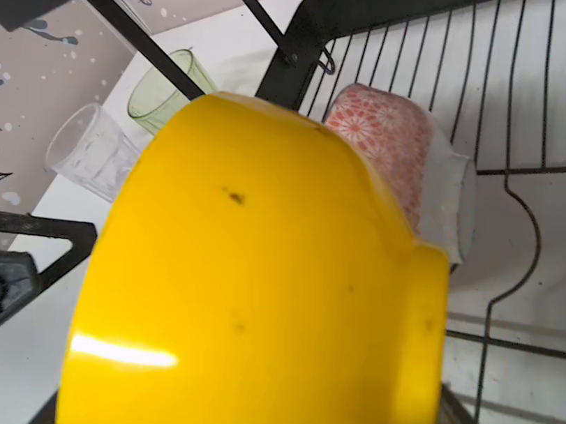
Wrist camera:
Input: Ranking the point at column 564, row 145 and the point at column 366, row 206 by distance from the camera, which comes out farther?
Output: the point at column 564, row 145
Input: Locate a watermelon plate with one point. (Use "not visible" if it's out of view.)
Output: not visible
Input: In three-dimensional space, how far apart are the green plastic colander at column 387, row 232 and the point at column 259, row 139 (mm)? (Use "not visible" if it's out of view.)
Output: not visible
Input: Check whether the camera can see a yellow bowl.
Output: yes
